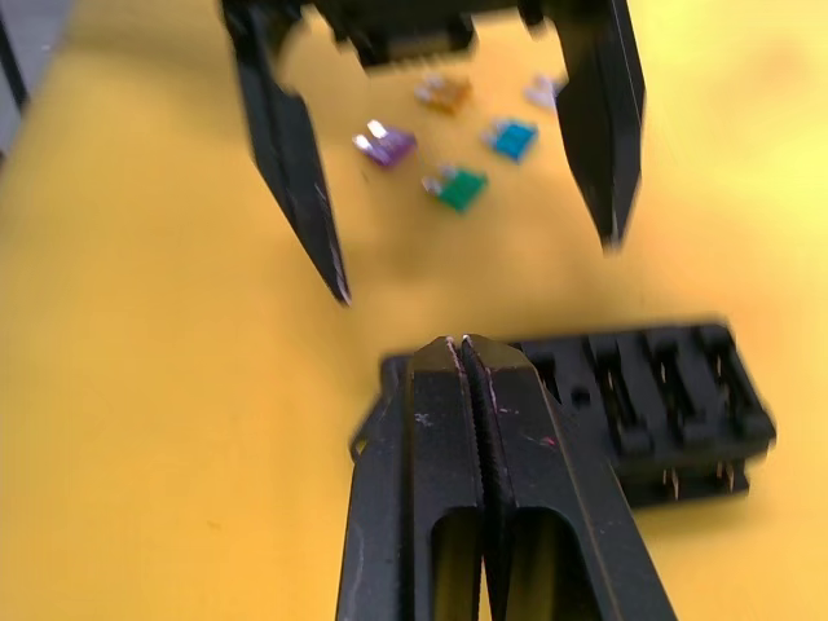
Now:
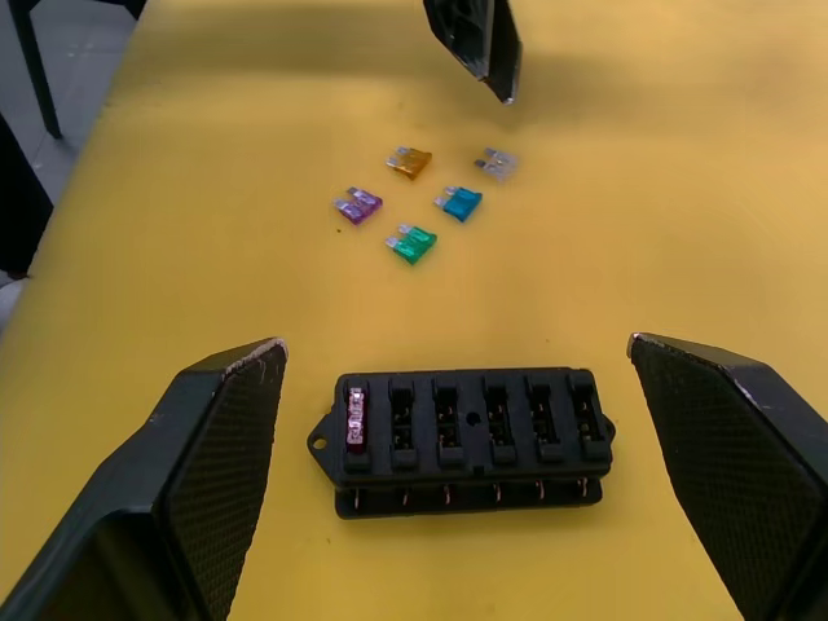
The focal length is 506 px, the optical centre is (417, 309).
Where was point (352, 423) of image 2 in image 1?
moved
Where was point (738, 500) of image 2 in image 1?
on the gripper
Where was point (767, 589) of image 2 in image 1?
on the gripper
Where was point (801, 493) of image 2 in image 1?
on the gripper
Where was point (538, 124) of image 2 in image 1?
hidden
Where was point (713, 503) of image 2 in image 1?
on the gripper
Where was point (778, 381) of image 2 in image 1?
on the gripper
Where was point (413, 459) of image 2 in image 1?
hidden
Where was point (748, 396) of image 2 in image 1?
on the gripper
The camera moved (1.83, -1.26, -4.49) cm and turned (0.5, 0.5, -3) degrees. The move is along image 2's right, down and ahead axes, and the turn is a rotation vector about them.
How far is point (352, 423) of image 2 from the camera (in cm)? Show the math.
Match in image 1: it moved, so can't triangulate
Depth by eye ≈ 16.1 cm
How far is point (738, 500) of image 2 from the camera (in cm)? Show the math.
Match in image 1: it moves with the camera, so can't triangulate
Depth by eye ≈ 7.1 cm
